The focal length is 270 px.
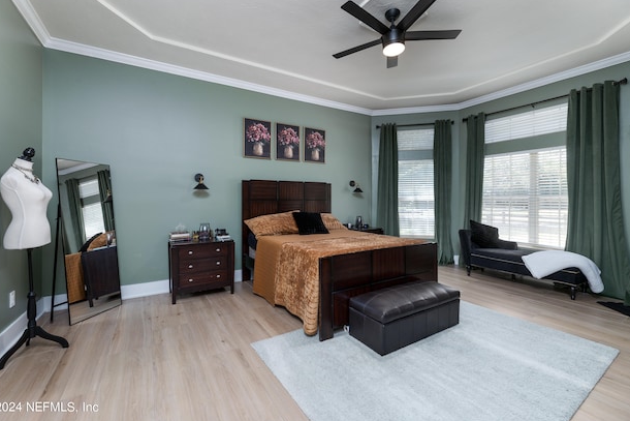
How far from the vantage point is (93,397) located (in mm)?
1704

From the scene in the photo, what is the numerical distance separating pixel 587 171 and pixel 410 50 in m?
2.91

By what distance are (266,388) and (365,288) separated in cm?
123

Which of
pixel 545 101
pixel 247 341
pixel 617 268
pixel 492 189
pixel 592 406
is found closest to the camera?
pixel 592 406

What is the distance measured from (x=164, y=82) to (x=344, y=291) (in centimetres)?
355

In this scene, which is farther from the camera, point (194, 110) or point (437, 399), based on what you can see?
point (194, 110)

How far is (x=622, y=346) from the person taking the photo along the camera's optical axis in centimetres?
231

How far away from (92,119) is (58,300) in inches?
84.6

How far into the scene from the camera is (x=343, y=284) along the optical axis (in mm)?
2494

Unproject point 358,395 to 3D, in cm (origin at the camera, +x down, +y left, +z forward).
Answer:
(118, -28, 173)

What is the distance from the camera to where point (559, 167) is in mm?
3986

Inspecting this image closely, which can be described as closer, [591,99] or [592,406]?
[592,406]

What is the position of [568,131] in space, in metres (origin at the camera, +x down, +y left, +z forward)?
(-1.11, -3.57, 3.75)

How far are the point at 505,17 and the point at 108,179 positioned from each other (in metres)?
4.73

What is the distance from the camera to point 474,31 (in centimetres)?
291

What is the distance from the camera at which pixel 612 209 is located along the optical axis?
339 cm

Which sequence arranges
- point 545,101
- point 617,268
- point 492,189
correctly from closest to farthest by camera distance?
point 617,268
point 545,101
point 492,189

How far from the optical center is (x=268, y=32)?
2910 millimetres

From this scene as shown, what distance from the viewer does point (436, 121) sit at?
17.0 feet

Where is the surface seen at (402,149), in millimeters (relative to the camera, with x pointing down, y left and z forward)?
(-1255, -1795, 5467)

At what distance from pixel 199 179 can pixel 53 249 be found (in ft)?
5.79

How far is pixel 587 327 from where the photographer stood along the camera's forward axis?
104 inches

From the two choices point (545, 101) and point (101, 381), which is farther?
point (545, 101)
